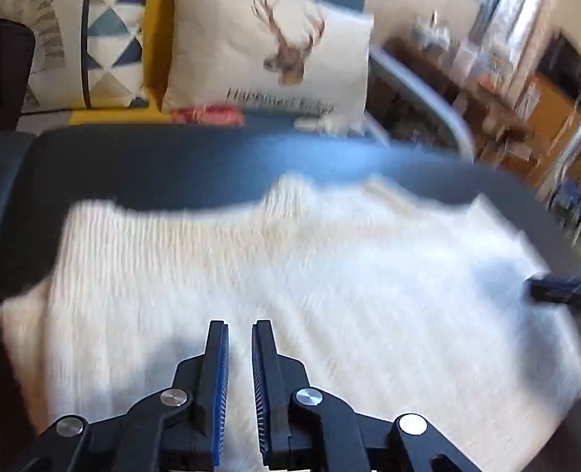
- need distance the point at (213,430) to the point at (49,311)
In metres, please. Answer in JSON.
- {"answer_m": 0.107}
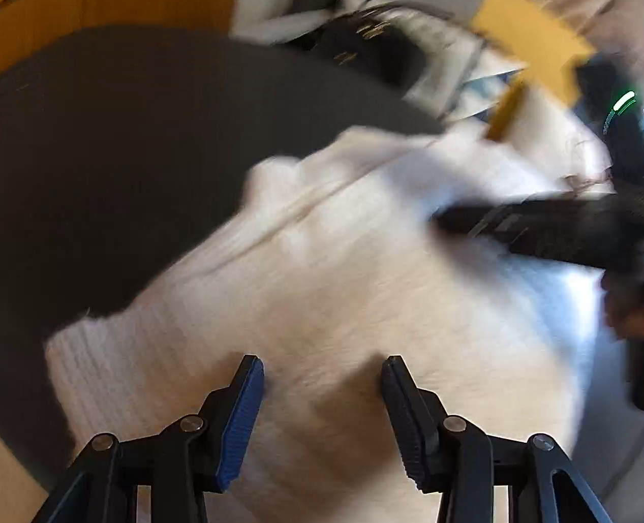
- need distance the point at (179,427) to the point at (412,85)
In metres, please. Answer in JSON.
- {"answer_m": 0.777}
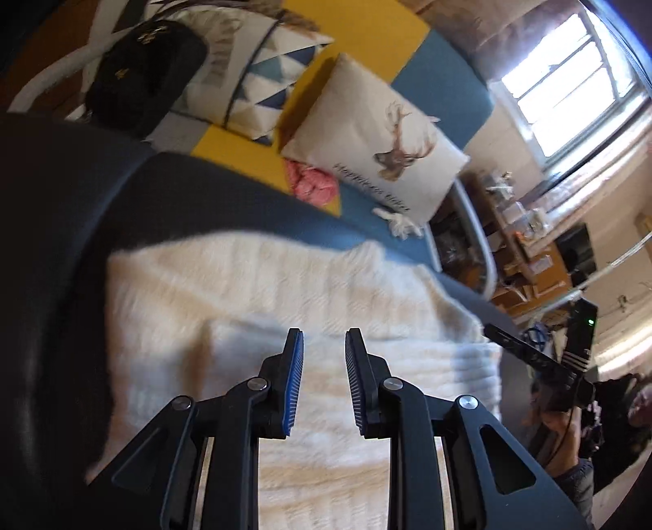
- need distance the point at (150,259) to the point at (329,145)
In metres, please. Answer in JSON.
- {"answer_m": 0.526}
